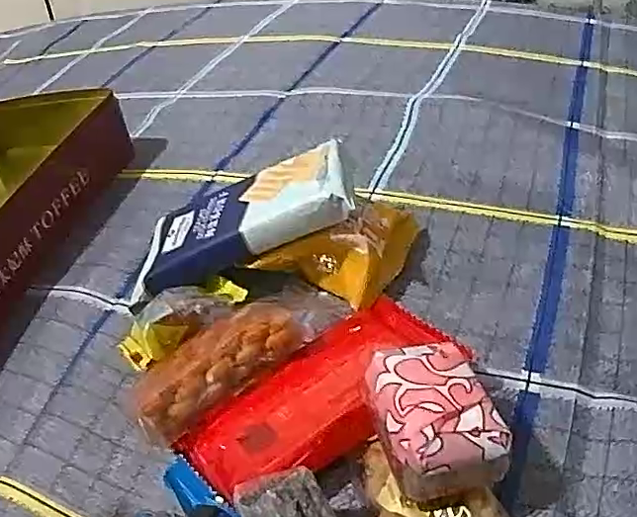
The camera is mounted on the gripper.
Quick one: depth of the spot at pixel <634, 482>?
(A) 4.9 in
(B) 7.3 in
(B)
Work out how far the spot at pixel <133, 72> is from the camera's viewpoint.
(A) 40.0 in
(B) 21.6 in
(B)
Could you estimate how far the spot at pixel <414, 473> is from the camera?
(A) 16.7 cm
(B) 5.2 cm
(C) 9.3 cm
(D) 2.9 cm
(A)
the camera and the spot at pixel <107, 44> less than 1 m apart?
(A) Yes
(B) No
(A)
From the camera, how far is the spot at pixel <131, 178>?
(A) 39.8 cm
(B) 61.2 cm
(A)
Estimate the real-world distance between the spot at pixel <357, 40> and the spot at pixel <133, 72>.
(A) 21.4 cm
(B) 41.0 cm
(A)
